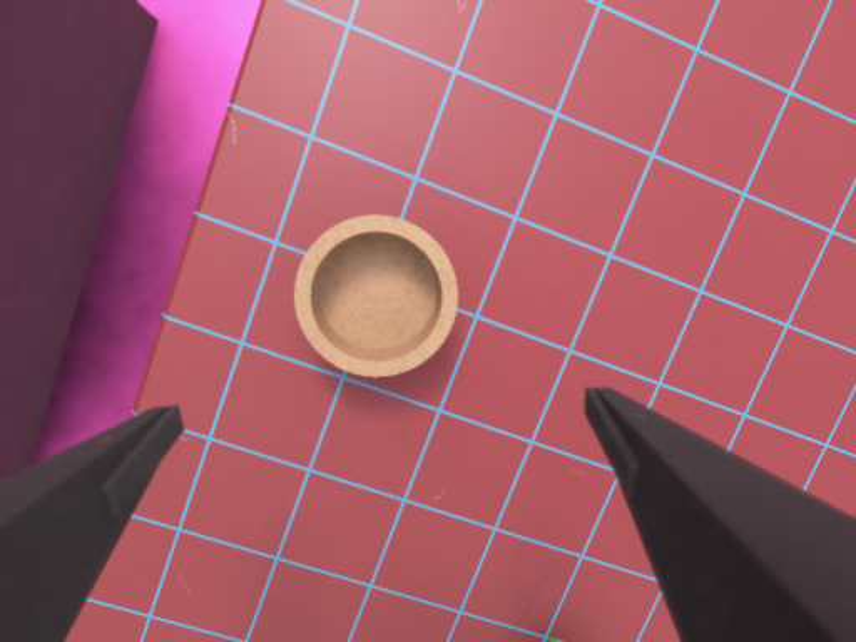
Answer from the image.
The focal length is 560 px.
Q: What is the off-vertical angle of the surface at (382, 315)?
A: 90 degrees
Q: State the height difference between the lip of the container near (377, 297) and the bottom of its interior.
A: 0.015 metres
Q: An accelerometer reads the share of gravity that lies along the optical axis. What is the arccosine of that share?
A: 11 degrees
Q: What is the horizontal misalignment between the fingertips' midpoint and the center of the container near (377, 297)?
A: 0.012 metres
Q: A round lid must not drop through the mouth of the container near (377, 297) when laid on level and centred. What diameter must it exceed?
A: 0.034 metres
